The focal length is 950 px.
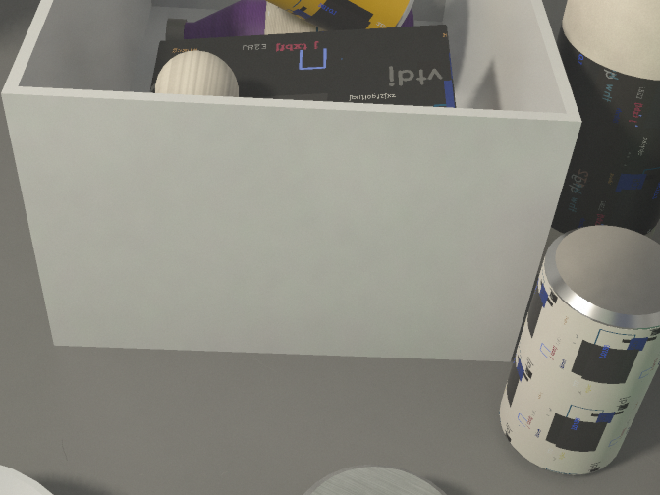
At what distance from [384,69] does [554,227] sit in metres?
0.143

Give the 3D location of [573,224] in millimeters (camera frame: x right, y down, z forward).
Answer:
(144, -14, 565)

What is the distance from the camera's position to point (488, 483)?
0.489 meters

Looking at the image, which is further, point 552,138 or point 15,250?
point 15,250

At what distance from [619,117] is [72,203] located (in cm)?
28.8

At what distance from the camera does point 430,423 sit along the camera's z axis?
514 millimetres

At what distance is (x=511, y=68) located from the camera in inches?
21.71

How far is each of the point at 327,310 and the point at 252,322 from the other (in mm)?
42

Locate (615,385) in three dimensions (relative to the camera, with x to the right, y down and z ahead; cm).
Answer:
(13.2, 6.4, 44.0)

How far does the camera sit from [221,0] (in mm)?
803

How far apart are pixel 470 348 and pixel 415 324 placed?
0.038 metres

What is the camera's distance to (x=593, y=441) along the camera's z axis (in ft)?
1.543

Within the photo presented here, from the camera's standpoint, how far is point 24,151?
44.3cm

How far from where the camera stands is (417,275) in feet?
1.641

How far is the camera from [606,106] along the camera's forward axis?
0.508 m

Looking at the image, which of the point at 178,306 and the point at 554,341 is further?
the point at 178,306

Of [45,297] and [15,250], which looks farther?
[15,250]
